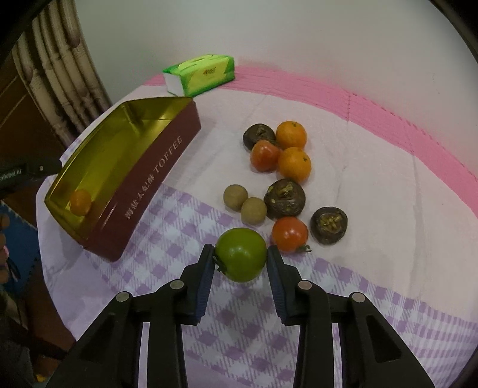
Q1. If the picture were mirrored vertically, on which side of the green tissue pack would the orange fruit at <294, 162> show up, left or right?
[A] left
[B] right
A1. B

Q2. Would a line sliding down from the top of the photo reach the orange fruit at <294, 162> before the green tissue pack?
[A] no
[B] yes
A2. A

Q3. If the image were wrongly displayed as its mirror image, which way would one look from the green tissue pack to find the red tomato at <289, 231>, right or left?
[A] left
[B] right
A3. A

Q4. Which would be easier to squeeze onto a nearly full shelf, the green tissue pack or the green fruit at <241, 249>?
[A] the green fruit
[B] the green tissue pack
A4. A

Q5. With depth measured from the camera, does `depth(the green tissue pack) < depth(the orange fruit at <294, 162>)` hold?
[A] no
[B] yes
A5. A

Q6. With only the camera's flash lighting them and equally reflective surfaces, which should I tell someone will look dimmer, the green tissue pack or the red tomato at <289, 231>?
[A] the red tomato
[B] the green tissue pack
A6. B

